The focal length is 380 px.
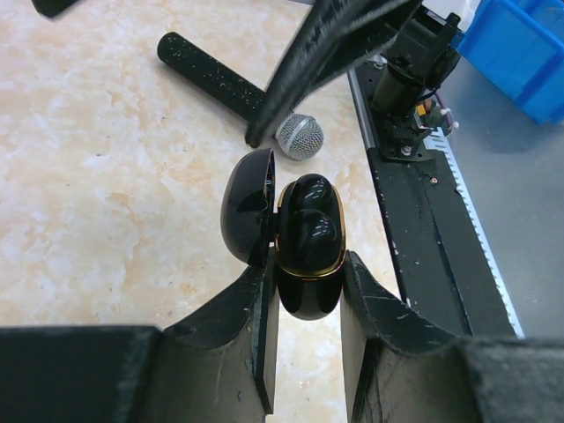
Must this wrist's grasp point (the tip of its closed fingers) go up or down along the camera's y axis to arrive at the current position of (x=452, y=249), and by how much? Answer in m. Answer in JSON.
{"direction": "down", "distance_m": 0.024}

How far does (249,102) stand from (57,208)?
0.728ft

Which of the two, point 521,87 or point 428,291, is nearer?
point 428,291

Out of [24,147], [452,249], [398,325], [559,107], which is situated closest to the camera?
[398,325]

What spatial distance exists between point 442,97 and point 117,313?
1.776 ft

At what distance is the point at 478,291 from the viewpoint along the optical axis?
0.398 meters

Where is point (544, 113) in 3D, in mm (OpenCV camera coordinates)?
(425, -159, 584)

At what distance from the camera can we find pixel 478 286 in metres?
0.400

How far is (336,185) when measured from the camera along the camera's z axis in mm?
442

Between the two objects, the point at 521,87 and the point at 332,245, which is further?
the point at 521,87

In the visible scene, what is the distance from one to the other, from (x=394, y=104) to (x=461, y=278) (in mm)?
239

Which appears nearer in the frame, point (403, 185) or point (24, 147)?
point (24, 147)

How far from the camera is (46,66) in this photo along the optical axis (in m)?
0.445

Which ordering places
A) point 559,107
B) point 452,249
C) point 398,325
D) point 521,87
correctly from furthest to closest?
1. point 521,87
2. point 559,107
3. point 452,249
4. point 398,325

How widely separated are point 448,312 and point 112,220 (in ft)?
1.119

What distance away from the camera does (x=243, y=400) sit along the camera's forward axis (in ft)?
0.234

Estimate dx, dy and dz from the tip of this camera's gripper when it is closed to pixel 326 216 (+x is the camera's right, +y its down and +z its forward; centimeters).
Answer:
(0.4, -1.8, -2.8)

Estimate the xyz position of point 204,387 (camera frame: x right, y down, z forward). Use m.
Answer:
(-0.011, 0.024, 0.053)

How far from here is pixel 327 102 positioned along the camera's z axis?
0.521m

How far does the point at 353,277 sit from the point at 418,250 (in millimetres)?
334

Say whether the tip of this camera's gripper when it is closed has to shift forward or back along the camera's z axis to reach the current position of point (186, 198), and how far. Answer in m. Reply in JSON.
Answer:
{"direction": "forward", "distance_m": 0.241}

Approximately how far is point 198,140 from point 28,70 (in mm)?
202

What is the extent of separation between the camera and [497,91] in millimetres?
634

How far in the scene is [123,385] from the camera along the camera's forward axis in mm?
35

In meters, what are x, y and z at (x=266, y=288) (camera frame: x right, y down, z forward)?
(-0.004, 0.021, 0.105)

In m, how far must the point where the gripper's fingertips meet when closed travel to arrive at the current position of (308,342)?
0.212

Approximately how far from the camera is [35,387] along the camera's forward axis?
33 millimetres
